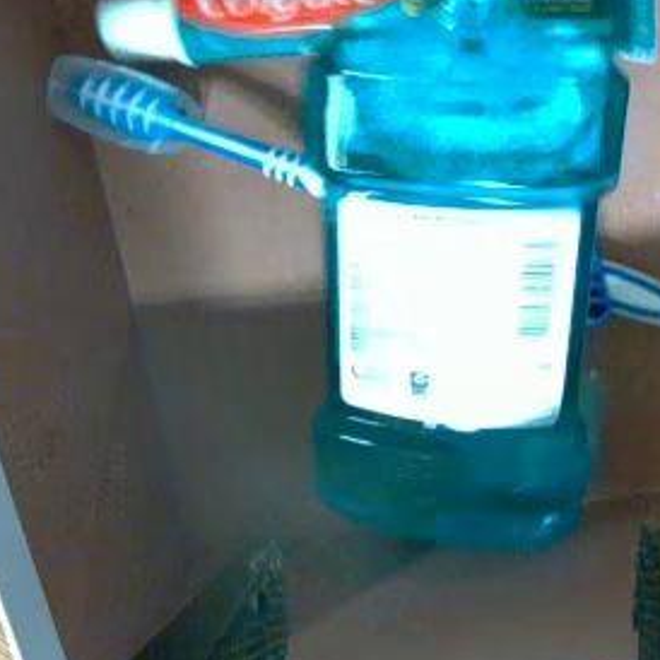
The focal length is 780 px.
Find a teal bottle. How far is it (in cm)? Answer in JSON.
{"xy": [466, 107], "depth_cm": 17.0}
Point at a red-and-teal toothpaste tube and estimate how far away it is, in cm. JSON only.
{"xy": [220, 20], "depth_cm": 19.3}
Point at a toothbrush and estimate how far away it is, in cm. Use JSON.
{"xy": [107, 97], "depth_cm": 20.9}
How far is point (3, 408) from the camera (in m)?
0.17
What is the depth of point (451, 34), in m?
0.17
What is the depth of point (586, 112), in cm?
16.9
